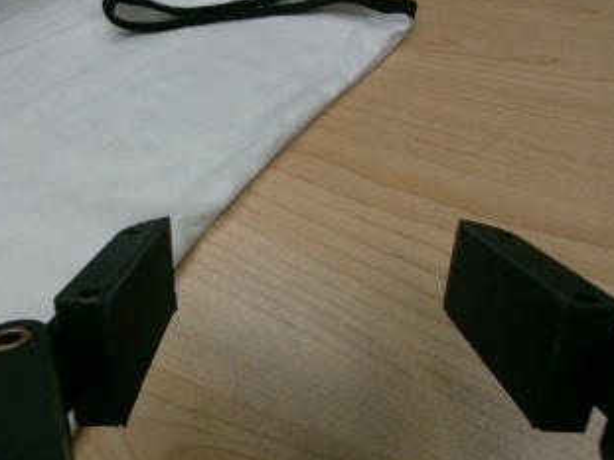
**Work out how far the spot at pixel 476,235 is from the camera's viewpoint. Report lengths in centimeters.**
9.1 cm

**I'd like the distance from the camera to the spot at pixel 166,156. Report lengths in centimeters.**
17.0 cm

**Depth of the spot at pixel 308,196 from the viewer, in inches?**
6.2 in

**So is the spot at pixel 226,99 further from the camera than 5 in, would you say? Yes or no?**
yes

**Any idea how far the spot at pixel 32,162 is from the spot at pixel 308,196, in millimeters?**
117 mm

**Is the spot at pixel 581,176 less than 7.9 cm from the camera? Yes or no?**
no

